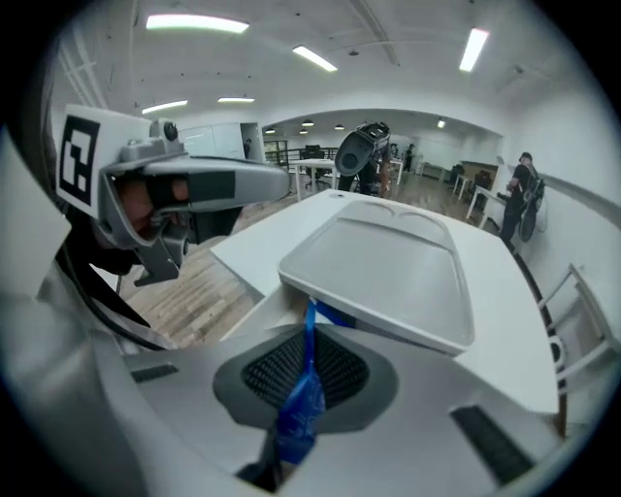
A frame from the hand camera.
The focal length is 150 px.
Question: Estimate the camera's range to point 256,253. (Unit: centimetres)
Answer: around 31 cm

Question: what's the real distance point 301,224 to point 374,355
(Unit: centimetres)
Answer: around 37 cm

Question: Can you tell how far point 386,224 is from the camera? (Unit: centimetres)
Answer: around 20 cm

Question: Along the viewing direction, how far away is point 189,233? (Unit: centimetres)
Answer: around 12 cm

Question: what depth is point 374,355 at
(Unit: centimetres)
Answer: around 6 cm

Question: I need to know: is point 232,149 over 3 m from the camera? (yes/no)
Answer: yes

